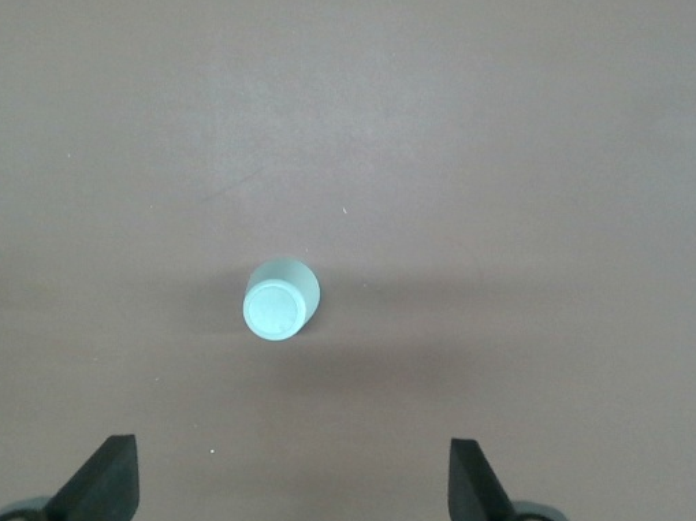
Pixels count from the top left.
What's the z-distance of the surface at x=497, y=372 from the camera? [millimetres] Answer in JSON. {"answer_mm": 570}
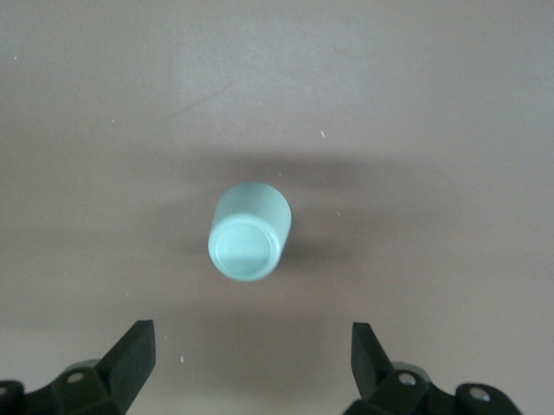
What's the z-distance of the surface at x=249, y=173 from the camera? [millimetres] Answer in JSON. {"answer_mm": 326}
